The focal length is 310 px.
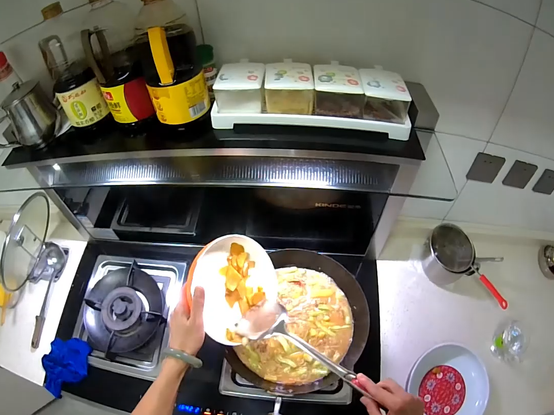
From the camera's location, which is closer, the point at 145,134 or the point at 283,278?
the point at 145,134

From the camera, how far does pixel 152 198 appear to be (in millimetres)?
940

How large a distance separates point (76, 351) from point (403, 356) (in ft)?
2.743

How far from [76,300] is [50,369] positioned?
0.763ft

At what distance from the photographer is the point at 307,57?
18.70 inches

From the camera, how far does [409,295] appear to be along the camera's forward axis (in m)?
0.758

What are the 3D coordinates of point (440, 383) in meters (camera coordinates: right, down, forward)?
(0.414, 0.414, 0.602)

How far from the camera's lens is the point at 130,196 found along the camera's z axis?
96.1 cm

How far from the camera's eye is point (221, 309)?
0.536 metres

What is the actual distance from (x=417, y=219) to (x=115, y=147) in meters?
0.795

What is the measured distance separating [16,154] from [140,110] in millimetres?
336

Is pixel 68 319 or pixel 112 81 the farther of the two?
pixel 68 319

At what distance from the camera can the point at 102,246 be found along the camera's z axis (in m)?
0.888

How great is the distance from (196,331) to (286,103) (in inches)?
14.50

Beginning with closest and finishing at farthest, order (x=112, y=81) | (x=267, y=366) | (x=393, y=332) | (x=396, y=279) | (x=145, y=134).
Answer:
(x=112, y=81) → (x=145, y=134) → (x=267, y=366) → (x=393, y=332) → (x=396, y=279)

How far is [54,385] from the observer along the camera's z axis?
1.885 ft

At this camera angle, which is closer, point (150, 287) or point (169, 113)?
point (169, 113)

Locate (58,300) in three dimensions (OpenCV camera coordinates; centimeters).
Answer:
(-65.8, 26.6, 74.7)

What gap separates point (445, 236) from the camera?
734 millimetres

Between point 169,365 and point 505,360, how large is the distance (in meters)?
0.815

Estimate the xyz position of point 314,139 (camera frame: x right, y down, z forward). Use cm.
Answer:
(5.9, -10.7, 48.2)

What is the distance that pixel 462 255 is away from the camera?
721 millimetres

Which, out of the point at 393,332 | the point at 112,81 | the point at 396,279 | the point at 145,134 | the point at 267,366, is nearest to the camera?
the point at 112,81
